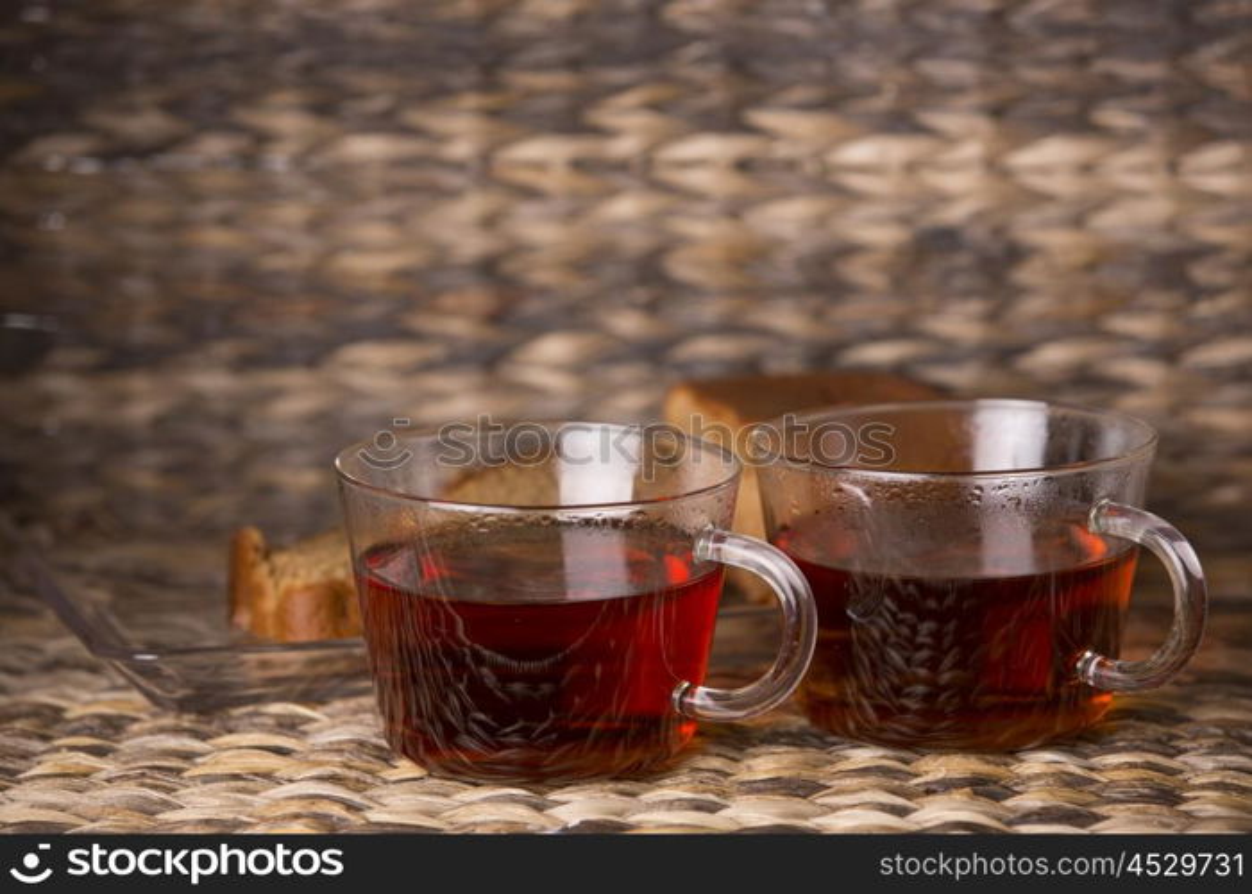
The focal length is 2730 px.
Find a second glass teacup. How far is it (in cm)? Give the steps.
Pixel: (555, 594)
Endpoints: (355, 569), (812, 630)
Span in pixels = sqrt((812 - 355)^2 + (630 - 569)^2) = 461 px
Real span ≈ 10.8 cm
Distance = focal length * real span / span in pixels = 2730 * 10.8 / 461 = 64.0 cm
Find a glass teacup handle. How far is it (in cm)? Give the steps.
Pixel: (791, 637)
Endpoints: (744, 717), (768, 544)
Span in pixels = sqrt((768 - 744)^2 + (717 - 544)^2) = 175 px
Real span ≈ 4.1 cm
Distance = focal length * real span / span in pixels = 2730 * 4.1 / 175 = 64.0 cm
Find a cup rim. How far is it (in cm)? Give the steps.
Pixel: (544, 508)
Endpoints: (340, 476), (741, 469)
Span in pixels = sqrt((741 - 340)^2 + (476 - 469)^2) = 401 px
Real span ≈ 9.6 cm
Distance = focal length * real span / span in pixels = 2730 * 9.6 / 401 = 65.4 cm
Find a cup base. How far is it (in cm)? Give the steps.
Pixel: (549, 759)
Endpoints: (396, 751), (685, 751)
Span in pixels = 685 - 396 = 289 px
Real span ≈ 6.8 cm
Distance = focal length * real span / span in pixels = 2730 * 6.8 / 289 = 64.2 cm
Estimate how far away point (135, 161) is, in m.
0.854
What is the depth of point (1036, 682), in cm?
65.5
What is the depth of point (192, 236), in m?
0.858
